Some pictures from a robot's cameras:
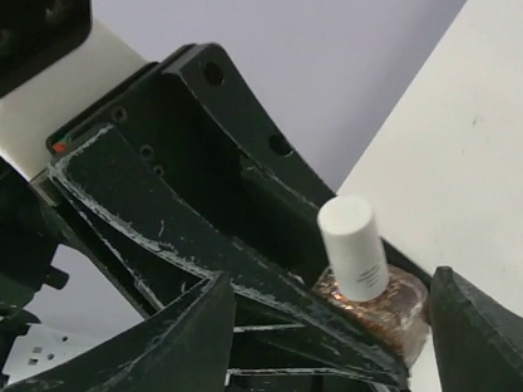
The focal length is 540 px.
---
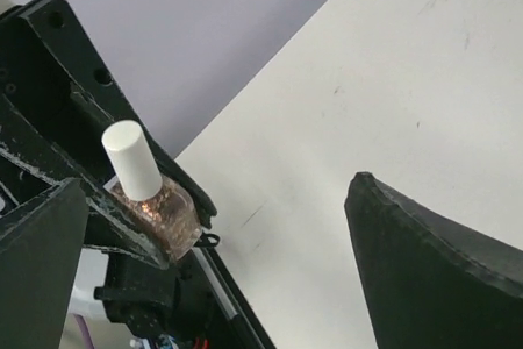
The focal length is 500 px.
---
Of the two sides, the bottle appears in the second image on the left.
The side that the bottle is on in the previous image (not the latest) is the right.
